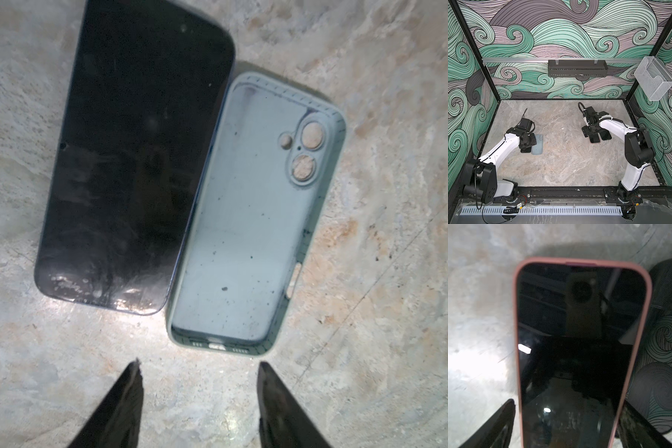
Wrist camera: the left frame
how far do my fingers have to go to hit the case @ x=247, y=232, each way
Measure in centimeters.
3.3 centimeters right, 1.7 centimeters up, 7.7 centimeters forward
how to center the jaws on the phone @ x=139, y=166? left or right, up or down, how much
Measure in centimeters.
2.8 centimeters left, 5.7 centimeters up
Compute the distance along the gripper's forward axis from the finger tips to the phone @ x=139, y=166. Measure in centimeters.
Approx. 7.0 centimeters
